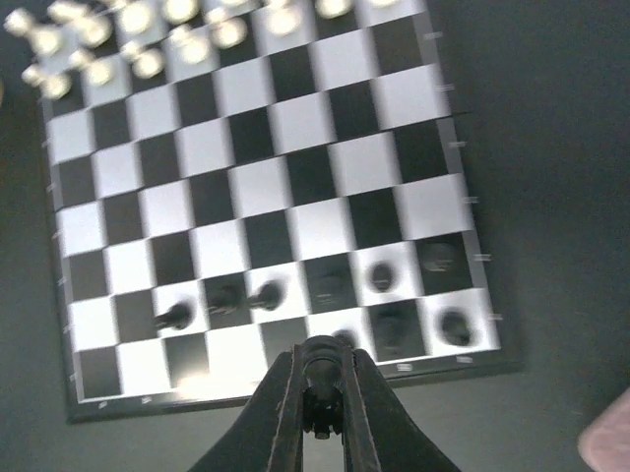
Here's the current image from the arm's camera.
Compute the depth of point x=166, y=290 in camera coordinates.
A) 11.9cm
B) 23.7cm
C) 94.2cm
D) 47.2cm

B)

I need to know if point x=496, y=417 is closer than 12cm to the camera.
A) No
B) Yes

A)

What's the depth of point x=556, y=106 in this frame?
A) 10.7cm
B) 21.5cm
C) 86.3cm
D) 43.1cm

B)

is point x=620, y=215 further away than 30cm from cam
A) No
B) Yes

A)

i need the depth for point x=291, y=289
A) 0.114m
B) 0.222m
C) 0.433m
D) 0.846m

B)

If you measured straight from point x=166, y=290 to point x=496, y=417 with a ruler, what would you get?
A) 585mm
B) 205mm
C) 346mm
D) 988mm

B)

